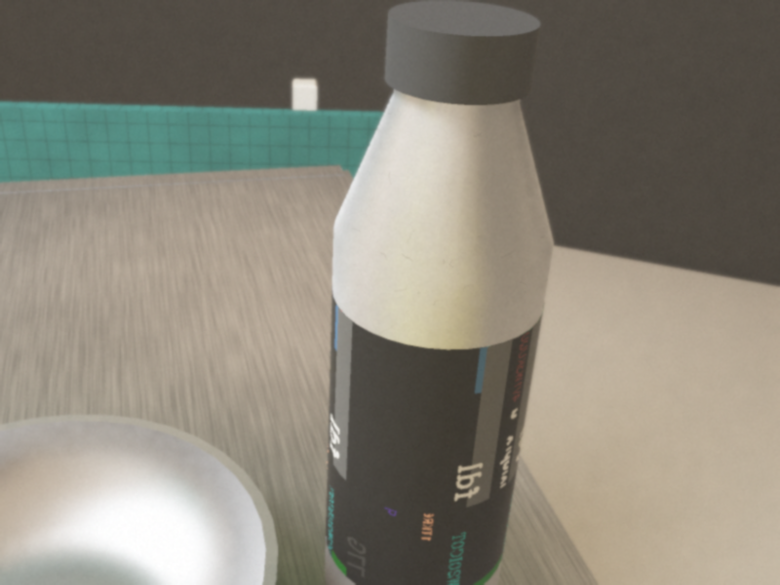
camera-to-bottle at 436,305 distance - 18cm
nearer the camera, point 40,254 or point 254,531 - point 254,531
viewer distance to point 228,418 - 31cm
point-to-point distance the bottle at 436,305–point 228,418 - 15cm
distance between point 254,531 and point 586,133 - 318cm
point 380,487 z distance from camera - 21cm
